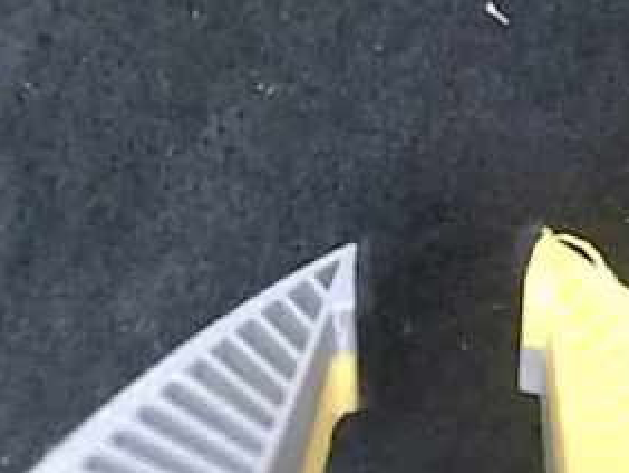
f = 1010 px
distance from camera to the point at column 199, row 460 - 9.4 centimeters.
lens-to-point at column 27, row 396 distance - 14.1 centimeters.
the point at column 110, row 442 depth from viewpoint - 9.6 centimeters.
